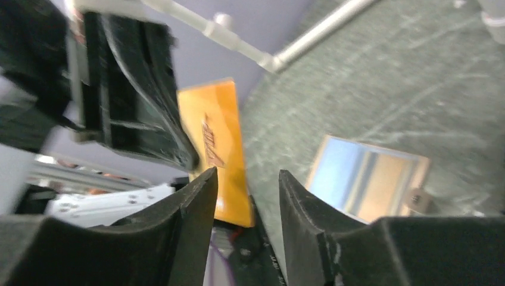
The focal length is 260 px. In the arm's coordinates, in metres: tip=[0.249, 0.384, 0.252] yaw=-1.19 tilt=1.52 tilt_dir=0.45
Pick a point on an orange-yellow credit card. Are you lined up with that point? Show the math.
Orange-yellow credit card: pixel (207, 100)
Where the gripper would land, going straight down: (428, 240)
Gap right in the image ≈ -0.002 m
Gap up in the image ≈ 0.041 m
Image right, in the arm's axes = (cos(yaw), sin(yaw)) = (cos(-1.19), sin(-1.19)) = (0.372, -0.928)
Image up, in the arm's axes = (-sin(yaw), cos(yaw)) = (0.928, 0.372)
Move = gap right × image right + gap up × image up = -0.002 × (0.372, -0.928) + 0.041 × (0.928, 0.372) = (0.037, 0.017) m
Target = tip + move = (0.249, 0.384) + (0.037, 0.017) = (0.286, 0.401) m
Distance to move = √(0.037² + 0.017²) = 0.041 m
Lined up (within 0.02 m)? 0.041 ≥ 0.02, so no
